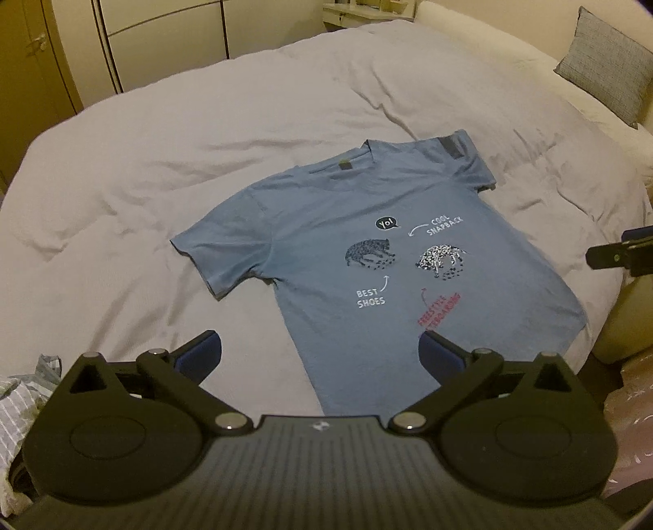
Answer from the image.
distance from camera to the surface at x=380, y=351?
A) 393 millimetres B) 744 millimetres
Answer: A) 393 millimetres
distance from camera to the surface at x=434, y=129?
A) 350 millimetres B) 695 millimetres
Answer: B) 695 millimetres
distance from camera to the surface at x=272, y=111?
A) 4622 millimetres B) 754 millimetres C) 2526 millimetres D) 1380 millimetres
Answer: B) 754 millimetres
